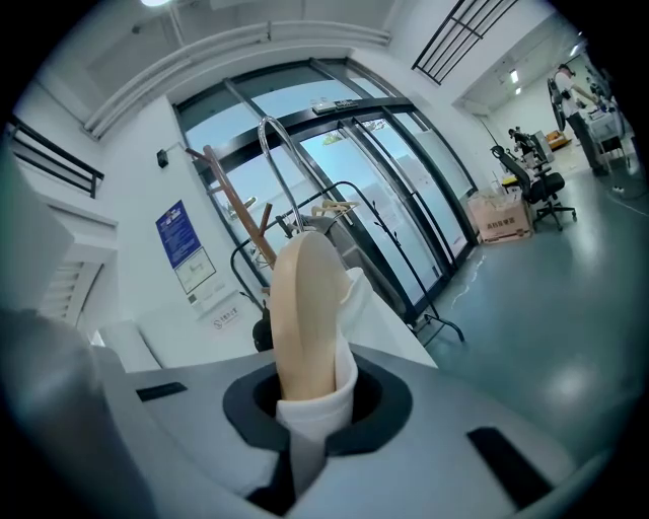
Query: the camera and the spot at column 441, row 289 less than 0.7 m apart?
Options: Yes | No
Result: No
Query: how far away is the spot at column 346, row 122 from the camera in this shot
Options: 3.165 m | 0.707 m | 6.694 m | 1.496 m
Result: 1.496 m
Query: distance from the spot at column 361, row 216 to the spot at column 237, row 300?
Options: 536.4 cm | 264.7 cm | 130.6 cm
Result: 130.6 cm
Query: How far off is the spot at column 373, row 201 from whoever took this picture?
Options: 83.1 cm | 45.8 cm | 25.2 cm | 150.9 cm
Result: 150.9 cm
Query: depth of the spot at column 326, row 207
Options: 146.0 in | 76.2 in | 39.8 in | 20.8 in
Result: 39.8 in
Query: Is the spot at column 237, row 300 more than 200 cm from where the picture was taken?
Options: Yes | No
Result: No
